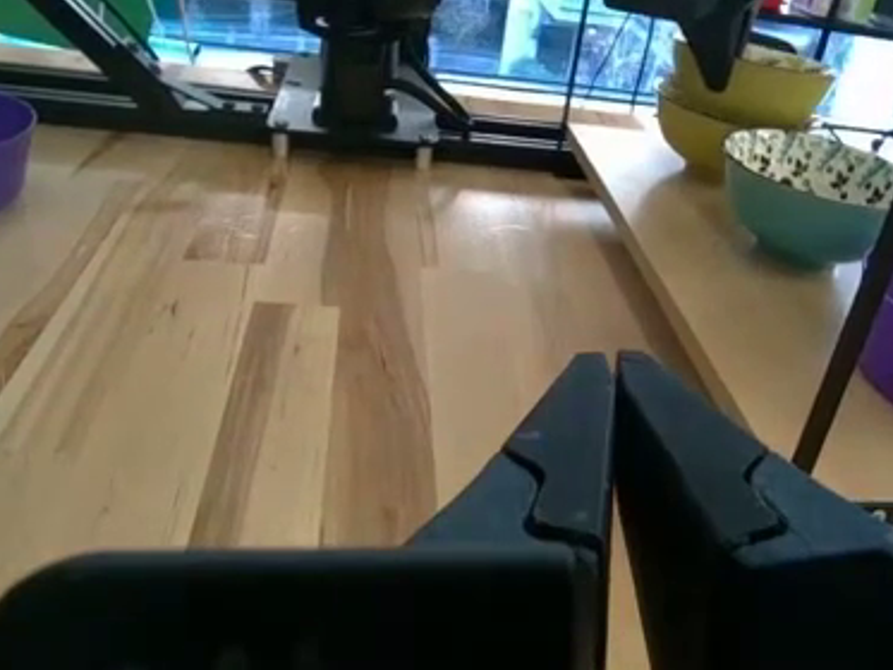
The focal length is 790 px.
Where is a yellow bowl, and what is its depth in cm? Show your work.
Pixel: (772, 96)
Edges: (671, 80), (826, 91)
Span in pixels = √((826 − 671)² + (91 − 80)²) = 155 px
Actual span ≈ 10.2 cm
Depth = focal length × actual span ÷ span in pixels = 790 × 10.2 ÷ 155 = 52.0 cm
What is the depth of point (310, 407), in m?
0.342
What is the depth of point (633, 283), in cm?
49.1
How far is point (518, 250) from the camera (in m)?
0.506
